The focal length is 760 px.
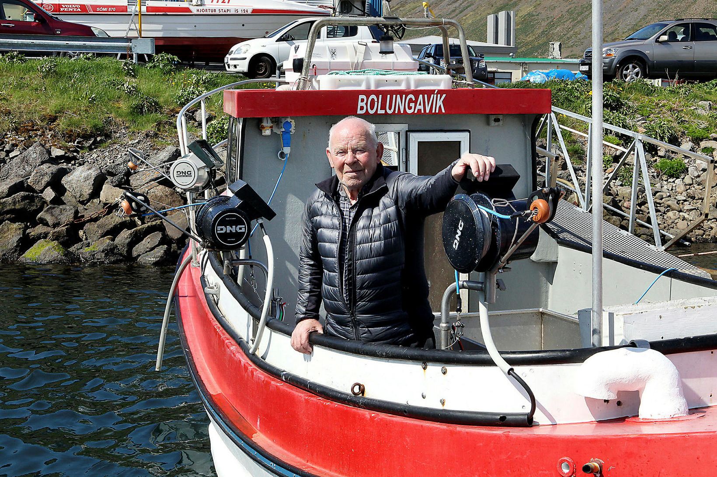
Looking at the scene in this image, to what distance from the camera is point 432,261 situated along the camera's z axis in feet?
18.3

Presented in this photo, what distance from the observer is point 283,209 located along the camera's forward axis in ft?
17.6

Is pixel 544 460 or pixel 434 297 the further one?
pixel 434 297

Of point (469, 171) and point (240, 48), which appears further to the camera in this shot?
point (240, 48)

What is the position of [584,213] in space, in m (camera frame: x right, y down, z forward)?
(2.31, -0.26, 7.80)

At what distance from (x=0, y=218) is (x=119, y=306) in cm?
426

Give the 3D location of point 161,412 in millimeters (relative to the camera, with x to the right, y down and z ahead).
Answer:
(-1645, 1451, 6383)

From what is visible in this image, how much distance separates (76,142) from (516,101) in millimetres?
11595

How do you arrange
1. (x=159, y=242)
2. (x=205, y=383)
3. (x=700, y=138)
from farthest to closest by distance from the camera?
(x=700, y=138) → (x=159, y=242) → (x=205, y=383)

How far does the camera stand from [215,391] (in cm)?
479

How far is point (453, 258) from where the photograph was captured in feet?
9.65

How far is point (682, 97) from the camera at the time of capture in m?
17.9

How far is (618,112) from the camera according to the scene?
16.8 metres

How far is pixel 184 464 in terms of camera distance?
551 centimetres

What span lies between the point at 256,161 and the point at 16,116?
11.7 metres

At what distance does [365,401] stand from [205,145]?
2.40m

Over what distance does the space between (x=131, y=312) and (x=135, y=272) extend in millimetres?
2132

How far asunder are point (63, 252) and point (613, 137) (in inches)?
432

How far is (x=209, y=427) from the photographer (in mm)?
5613

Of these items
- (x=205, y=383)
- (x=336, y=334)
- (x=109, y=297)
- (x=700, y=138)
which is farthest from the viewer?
(x=700, y=138)

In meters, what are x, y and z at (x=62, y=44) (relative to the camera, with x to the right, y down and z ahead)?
(-6.96, -4.56, 17.92)

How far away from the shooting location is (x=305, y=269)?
12.0 ft

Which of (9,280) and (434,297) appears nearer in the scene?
(434,297)
